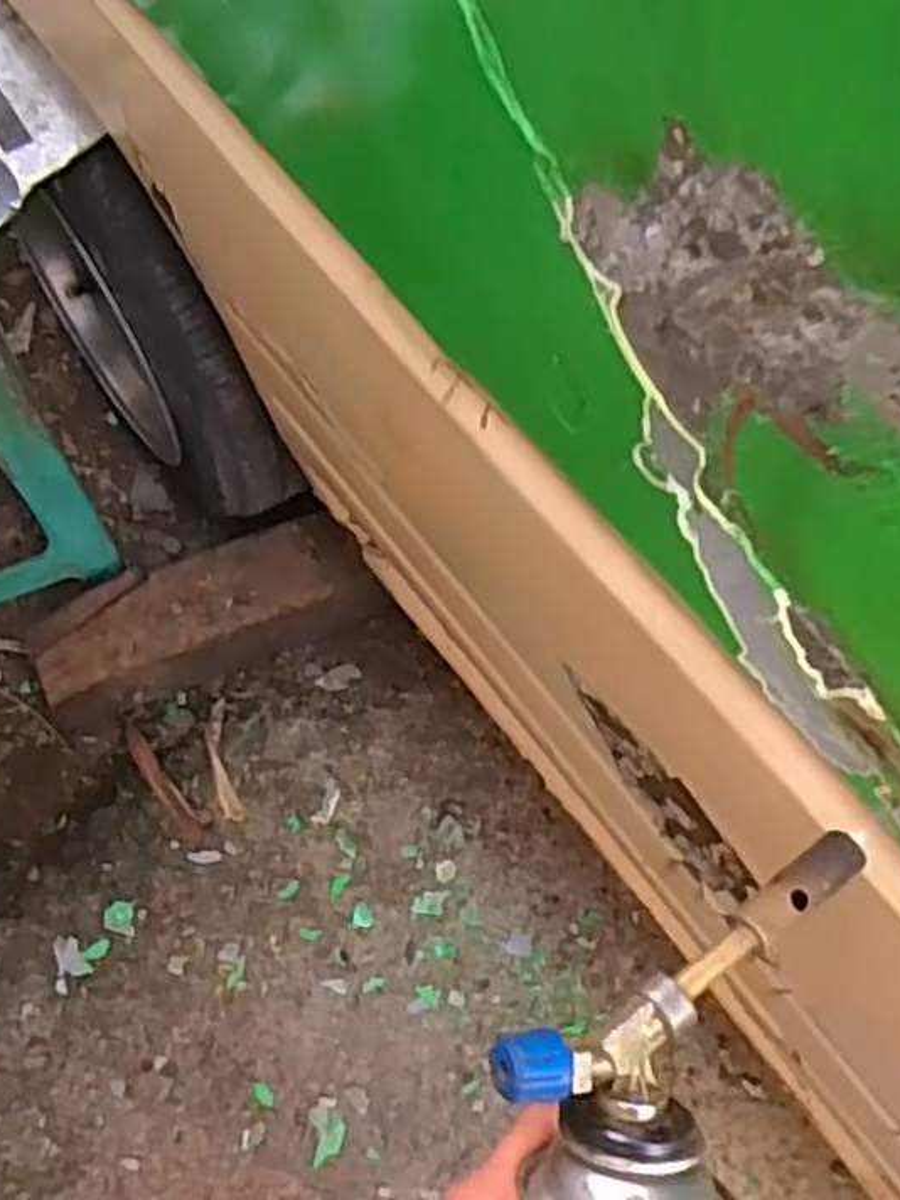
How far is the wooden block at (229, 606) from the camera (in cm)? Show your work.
Endpoints: (38, 679), (363, 555)
Physical span ≈ 35.8 cm
Apparent span = √((363 − 38)² + (679 − 555)²) = 348 px
Focal length ≈ 1100 px
Distance from the camera = focal length × physical span ÷ apparent span = 1100 × 35.8 ÷ 348 = 113.2 cm
